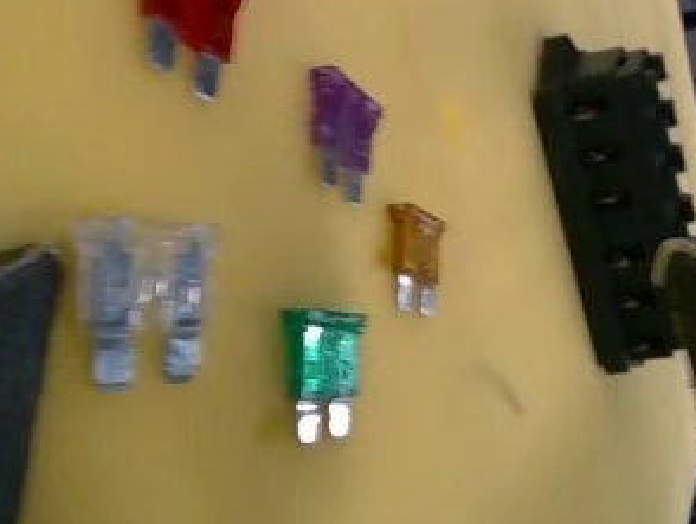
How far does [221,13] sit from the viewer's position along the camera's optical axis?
128 mm

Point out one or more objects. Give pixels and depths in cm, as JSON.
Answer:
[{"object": "fuse box", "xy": [609, 202], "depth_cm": 27.9}, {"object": "white fuse", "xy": [140, 302], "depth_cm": 10.9}]

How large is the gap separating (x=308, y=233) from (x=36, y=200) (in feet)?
0.192

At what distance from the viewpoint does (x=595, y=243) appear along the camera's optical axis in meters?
0.280

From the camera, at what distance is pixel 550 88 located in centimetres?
27.1

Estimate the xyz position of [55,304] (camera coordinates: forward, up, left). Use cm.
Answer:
(9.4, -0.4, 3.0)

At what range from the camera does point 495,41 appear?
0.828ft

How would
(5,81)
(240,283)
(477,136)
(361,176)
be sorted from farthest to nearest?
1. (477,136)
2. (361,176)
3. (240,283)
4. (5,81)

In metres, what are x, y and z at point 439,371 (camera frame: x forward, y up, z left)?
(0.188, -0.021, -0.017)

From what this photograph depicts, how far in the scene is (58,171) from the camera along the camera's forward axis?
0.328ft

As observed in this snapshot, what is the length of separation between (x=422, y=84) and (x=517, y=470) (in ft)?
0.294

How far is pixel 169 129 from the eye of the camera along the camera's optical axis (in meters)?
0.119

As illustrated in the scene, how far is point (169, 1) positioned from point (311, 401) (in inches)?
2.37

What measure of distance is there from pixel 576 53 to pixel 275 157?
0.585 feet

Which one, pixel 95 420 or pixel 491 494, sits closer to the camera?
pixel 95 420

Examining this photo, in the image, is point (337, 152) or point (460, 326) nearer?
point (337, 152)

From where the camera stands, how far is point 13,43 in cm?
9.6

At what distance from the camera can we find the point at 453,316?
19.8cm
